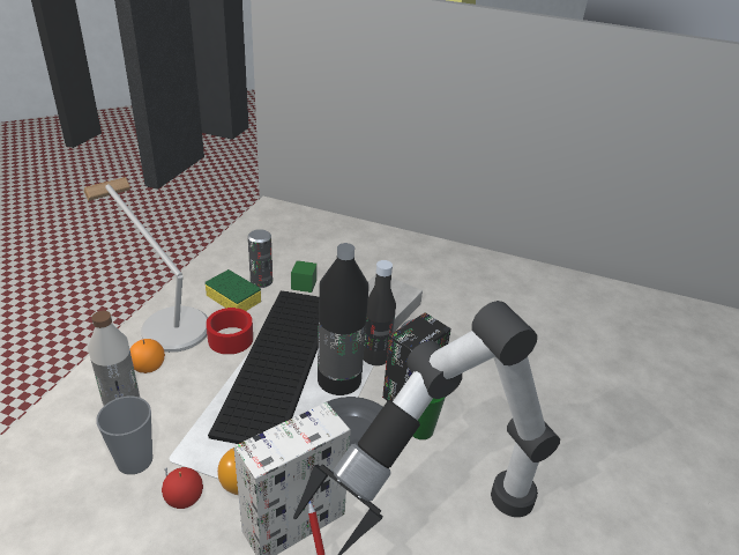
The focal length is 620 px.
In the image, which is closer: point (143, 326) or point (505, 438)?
point (505, 438)

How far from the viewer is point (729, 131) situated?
1311 millimetres

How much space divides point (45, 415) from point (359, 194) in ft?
3.09

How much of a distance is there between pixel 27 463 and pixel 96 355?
8.21 inches

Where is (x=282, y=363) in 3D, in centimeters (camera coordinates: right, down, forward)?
(-17.4, 17.2, 123.5)

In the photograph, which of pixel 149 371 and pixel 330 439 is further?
pixel 149 371

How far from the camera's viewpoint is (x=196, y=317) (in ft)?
4.37

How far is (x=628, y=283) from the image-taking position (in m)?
1.57

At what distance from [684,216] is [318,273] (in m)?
0.87

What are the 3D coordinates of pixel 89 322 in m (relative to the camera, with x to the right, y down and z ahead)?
(-1.023, 0.162, 2.262)

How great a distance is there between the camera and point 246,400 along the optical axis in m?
1.15

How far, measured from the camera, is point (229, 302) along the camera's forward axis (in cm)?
136.8

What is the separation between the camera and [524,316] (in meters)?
1.44

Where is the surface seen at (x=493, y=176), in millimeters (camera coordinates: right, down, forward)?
(310, -252, 1545)

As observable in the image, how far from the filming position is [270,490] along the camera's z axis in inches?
32.74

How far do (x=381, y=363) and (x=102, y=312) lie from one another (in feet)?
1.77

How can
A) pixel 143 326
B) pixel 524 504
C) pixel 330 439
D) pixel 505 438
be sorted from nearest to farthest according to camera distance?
pixel 330 439
pixel 524 504
pixel 505 438
pixel 143 326

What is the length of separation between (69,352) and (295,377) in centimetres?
128.4

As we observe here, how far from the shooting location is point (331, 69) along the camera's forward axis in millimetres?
1540

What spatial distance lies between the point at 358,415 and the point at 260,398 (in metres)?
0.19

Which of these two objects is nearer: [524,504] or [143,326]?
[524,504]

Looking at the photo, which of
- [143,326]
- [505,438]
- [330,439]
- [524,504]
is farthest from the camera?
[143,326]

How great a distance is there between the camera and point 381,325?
1.21 metres
